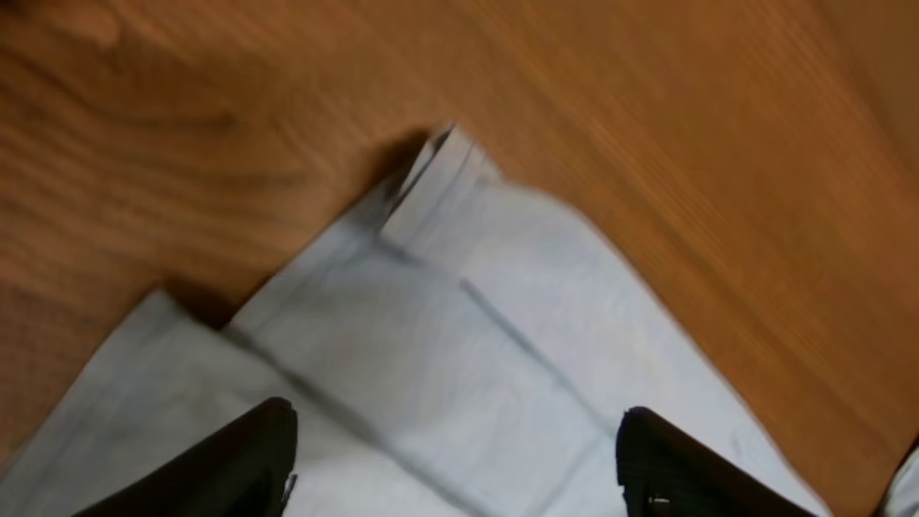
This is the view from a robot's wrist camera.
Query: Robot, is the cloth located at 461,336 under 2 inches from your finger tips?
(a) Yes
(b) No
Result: b
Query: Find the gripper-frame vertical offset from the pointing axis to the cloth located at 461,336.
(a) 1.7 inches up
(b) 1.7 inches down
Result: b
